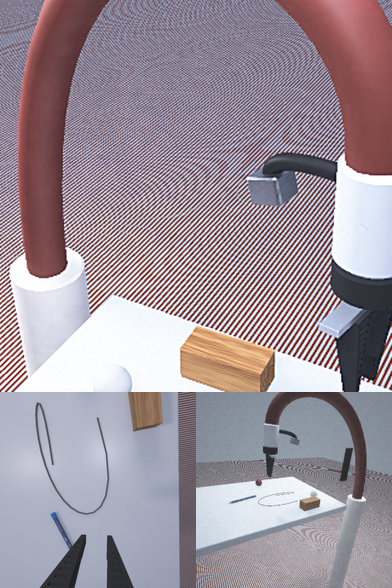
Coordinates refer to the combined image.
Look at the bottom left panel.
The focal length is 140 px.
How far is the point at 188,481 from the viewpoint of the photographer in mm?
953

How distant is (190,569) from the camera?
1158 mm

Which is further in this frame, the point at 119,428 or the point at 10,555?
the point at 10,555

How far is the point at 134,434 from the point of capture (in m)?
0.242

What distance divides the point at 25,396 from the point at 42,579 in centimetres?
41.2

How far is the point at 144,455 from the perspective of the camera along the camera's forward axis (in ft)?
0.822

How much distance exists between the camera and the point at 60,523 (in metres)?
0.311

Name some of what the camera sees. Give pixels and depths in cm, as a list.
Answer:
- pencil (61, 529): 30.4 cm
- block (145, 409): 19.5 cm

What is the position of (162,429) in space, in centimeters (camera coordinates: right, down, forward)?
(11.5, -10.7, 23.5)

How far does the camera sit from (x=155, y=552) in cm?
30.6

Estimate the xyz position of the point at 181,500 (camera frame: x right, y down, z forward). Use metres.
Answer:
(0.641, 0.077, 0.995)

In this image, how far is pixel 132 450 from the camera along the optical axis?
250 millimetres

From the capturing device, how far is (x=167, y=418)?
0.750 feet

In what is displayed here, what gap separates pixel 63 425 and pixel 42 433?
42 millimetres

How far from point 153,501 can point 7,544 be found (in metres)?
0.352

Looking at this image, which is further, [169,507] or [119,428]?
[169,507]

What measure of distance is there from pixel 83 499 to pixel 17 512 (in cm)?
15.0

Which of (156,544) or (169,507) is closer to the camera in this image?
(169,507)
